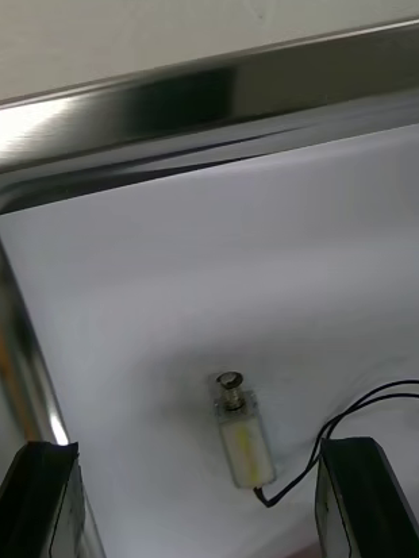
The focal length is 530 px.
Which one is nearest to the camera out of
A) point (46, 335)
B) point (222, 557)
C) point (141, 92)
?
point (141, 92)

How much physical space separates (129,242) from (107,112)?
42 mm

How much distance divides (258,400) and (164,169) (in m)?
0.07

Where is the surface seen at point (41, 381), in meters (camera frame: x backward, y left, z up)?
(-0.136, 0.042, -0.025)

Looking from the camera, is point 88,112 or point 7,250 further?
point 7,250

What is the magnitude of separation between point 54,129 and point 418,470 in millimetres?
132

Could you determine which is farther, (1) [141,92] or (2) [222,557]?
(2) [222,557]

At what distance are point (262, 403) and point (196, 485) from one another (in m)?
0.03

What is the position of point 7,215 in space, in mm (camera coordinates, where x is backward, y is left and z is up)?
(-119, 46, 15)

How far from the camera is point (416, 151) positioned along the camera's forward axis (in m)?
0.12

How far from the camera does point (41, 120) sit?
8.8 centimetres

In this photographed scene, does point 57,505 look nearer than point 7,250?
Yes

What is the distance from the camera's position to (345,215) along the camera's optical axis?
0.13 metres

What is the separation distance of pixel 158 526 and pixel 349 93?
0.12 meters

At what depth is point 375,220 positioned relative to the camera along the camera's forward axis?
127 mm

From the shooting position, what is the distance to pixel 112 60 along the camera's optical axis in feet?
0.37

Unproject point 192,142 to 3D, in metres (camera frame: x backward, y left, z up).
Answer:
(-0.094, 0.003, 0.025)

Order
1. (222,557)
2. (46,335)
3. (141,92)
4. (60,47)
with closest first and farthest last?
(141,92), (60,47), (46,335), (222,557)

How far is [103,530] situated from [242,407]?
0.05 meters

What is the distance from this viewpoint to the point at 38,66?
0.11 metres

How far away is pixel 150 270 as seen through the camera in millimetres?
128

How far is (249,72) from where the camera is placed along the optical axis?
8.6 centimetres

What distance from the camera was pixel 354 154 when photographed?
121 mm
